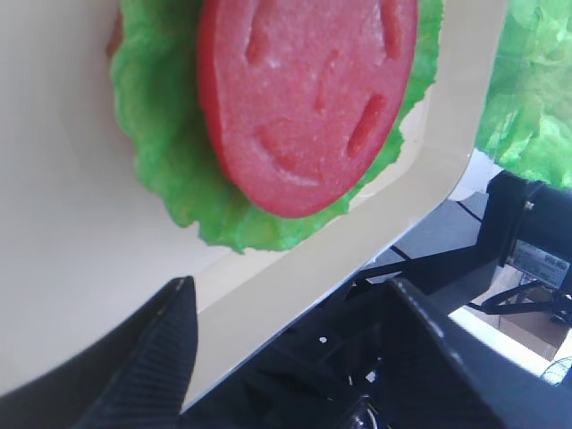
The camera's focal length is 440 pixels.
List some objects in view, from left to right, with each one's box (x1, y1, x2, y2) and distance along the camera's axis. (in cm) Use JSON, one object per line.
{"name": "white tray", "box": [0, 0, 507, 404], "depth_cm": 12.5}
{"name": "green lettuce leaf", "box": [112, 0, 442, 252], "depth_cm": 9.2}
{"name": "red tomato slice", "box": [198, 0, 418, 217], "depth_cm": 11.2}
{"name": "green lettuce leaf", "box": [476, 0, 572, 189], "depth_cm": 25.2}

